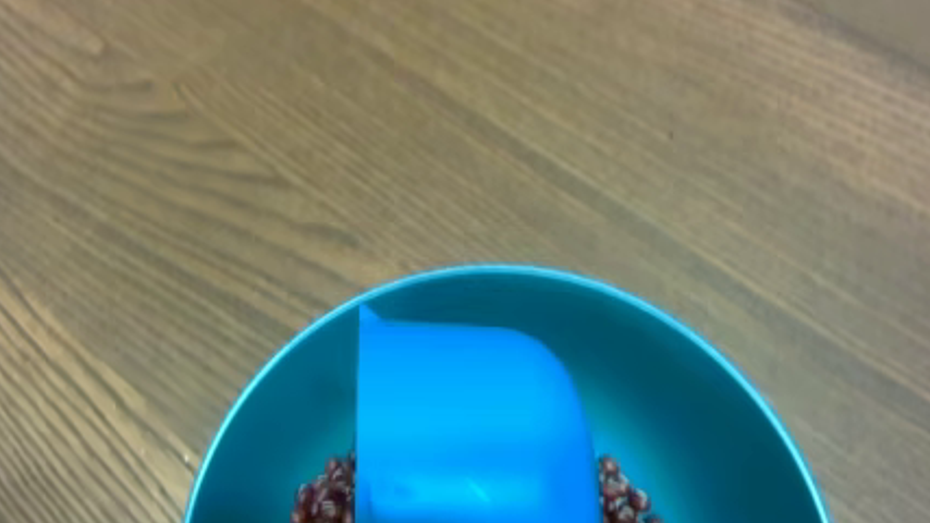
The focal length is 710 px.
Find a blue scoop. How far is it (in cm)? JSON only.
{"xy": [473, 443], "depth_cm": 12.2}
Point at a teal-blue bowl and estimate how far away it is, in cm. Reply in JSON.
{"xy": [682, 419], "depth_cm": 21.6}
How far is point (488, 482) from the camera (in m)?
0.12
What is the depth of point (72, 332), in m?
0.32
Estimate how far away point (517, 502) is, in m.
0.12
